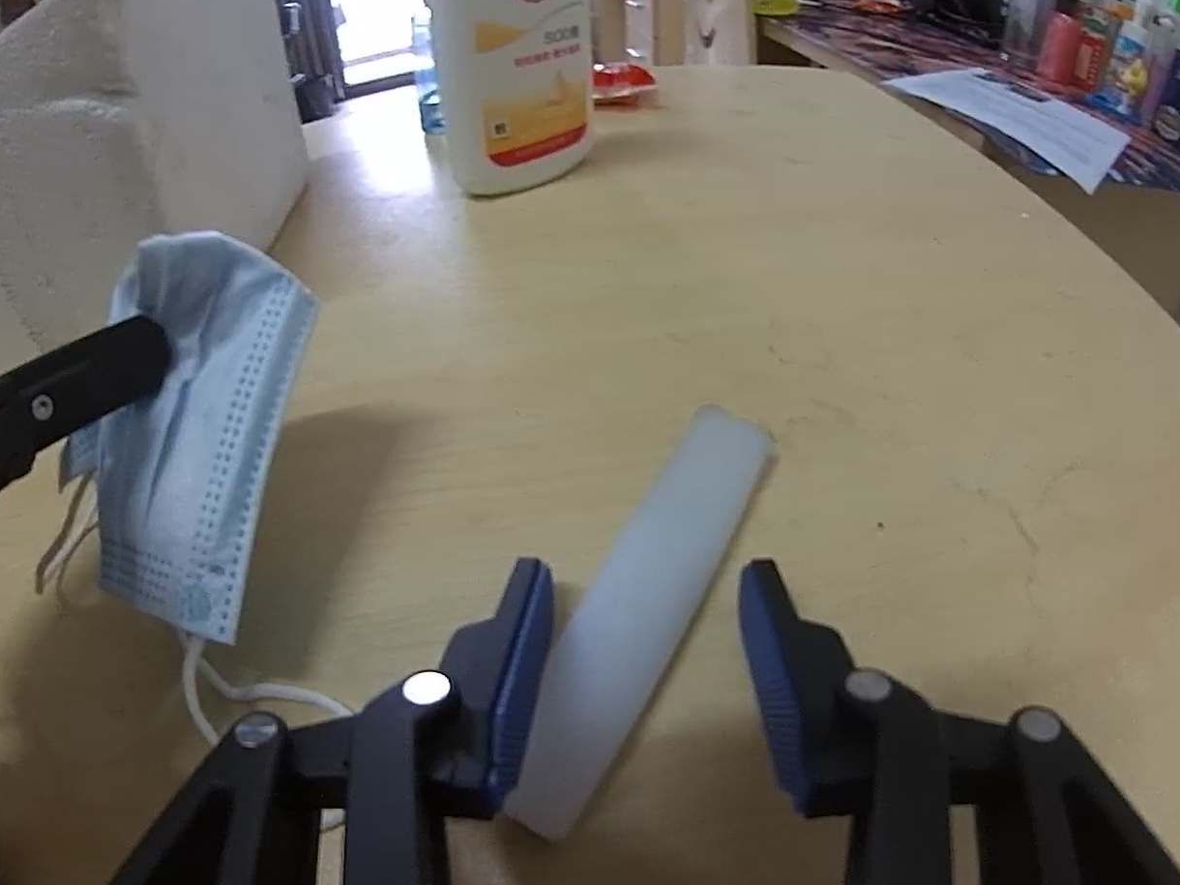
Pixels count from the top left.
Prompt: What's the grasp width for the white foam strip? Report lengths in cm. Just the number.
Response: 2.3

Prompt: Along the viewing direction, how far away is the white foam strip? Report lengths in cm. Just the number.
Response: 11.9

